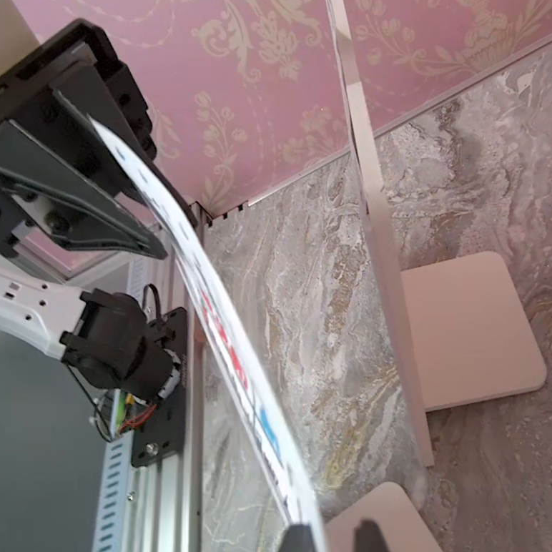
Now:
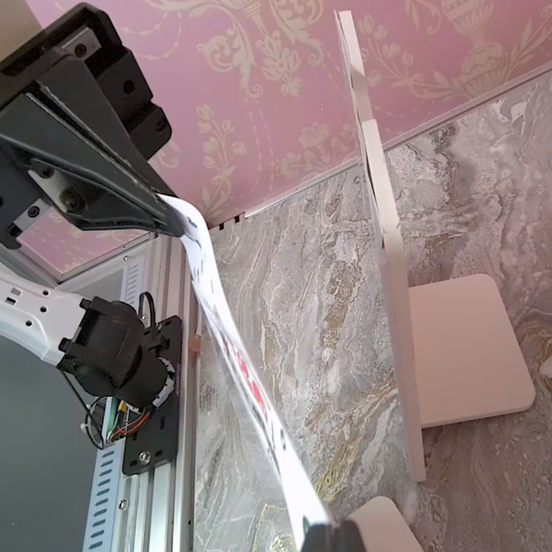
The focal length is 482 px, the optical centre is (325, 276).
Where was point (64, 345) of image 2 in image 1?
[65, 338]
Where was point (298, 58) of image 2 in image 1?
[295, 39]
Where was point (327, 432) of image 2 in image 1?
[333, 419]
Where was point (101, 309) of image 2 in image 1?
[101, 302]
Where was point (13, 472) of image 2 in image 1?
[25, 467]
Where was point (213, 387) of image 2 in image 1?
[219, 377]
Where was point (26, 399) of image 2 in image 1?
[36, 395]
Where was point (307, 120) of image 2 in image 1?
[308, 103]
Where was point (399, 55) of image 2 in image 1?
[399, 31]
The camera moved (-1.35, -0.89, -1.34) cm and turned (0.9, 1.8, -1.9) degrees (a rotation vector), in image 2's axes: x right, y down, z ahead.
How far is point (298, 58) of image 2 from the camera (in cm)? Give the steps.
In image 1: (295, 39)
Lens distortion: small, but non-square pixels can throw off triangulation
Estimated depth ≈ 68.3 cm
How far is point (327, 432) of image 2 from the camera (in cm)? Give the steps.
In image 1: (333, 419)
Lens distortion: small, but non-square pixels can throw off triangulation
Estimated depth ≈ 50.5 cm
